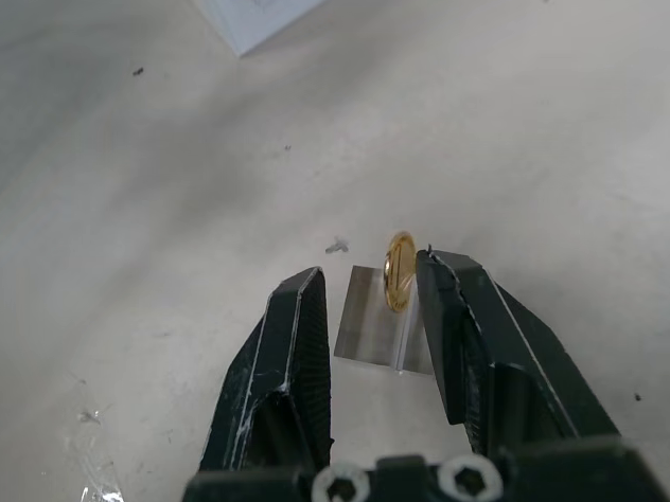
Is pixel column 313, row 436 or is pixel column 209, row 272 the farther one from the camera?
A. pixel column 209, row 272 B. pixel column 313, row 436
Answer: A
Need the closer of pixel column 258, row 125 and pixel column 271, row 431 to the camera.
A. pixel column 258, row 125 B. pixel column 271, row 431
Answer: B
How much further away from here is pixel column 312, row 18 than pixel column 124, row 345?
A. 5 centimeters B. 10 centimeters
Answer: A
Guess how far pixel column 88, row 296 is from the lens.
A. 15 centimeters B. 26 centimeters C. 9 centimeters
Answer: A
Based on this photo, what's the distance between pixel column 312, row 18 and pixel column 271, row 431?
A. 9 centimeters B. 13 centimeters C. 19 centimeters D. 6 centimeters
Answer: C
